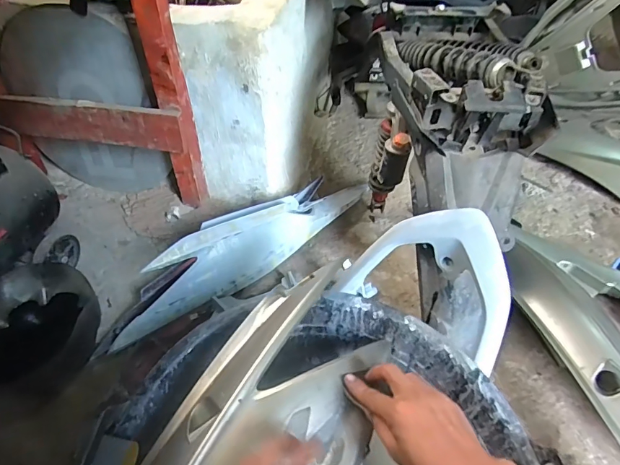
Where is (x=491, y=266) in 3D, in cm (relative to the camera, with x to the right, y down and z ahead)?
(26.5, 5.0, 64.2)

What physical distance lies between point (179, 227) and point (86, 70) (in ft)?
1.322

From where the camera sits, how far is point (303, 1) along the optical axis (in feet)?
2.950

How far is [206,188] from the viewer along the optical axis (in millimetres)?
996

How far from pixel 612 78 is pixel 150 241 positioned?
129.9cm

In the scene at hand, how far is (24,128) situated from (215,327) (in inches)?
29.11

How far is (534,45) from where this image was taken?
4.225 feet

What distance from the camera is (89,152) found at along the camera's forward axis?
99.8cm

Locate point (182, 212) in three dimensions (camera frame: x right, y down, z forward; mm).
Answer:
(-316, -49, 993)

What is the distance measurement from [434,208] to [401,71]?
0.255 m

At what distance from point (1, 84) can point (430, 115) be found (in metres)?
0.947

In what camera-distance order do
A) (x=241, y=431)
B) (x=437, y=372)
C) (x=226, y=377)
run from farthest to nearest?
(x=437, y=372) → (x=226, y=377) → (x=241, y=431)

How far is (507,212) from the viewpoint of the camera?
2.351ft

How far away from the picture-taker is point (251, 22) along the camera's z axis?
28.91 inches

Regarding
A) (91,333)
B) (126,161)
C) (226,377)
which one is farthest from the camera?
(126,161)

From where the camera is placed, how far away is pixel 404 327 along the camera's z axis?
0.557 m

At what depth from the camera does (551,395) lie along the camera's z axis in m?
0.769

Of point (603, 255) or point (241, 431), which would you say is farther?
point (603, 255)

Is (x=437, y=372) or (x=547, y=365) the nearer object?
(x=437, y=372)

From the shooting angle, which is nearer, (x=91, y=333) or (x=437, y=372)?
(x=437, y=372)

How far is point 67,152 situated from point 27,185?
11.28 inches

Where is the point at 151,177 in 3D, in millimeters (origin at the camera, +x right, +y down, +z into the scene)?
(-411, -141, 1029)

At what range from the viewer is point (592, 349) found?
0.687 metres
